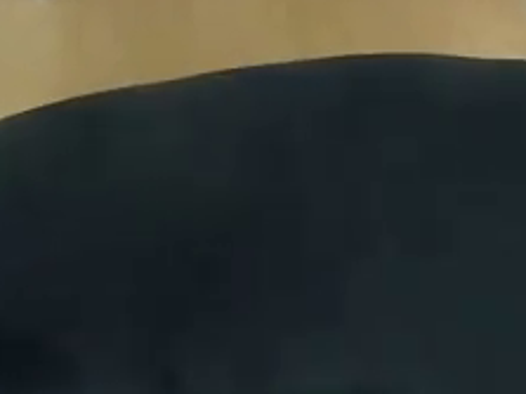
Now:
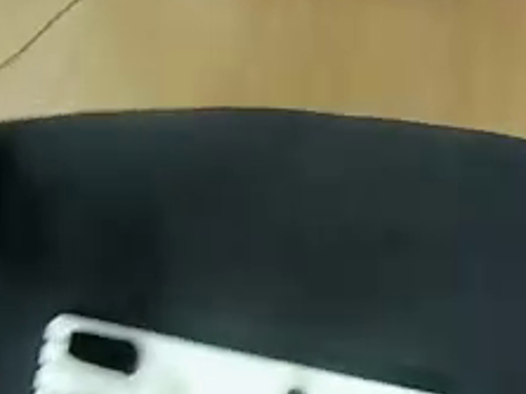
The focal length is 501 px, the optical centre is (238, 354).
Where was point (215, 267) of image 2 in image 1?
[37, 325]
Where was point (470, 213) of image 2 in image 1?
[359, 162]
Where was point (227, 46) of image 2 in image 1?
[56, 66]
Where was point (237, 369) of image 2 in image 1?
out of view
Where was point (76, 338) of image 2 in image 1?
out of view
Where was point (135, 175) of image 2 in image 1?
out of view
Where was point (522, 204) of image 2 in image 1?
[425, 134]
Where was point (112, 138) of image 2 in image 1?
out of view
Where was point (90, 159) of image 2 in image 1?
out of view
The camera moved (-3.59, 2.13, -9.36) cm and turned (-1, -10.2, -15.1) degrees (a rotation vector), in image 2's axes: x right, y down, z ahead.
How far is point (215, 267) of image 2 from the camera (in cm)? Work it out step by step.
Same point in image 1: (37, 325)
Lens distortion: too large to triangulate
Depth by eye ≈ 35.2 cm
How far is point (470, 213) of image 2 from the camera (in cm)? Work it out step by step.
Same point in image 1: (359, 162)
Lens distortion: too large to triangulate
Depth by eye ≈ 30.8 cm
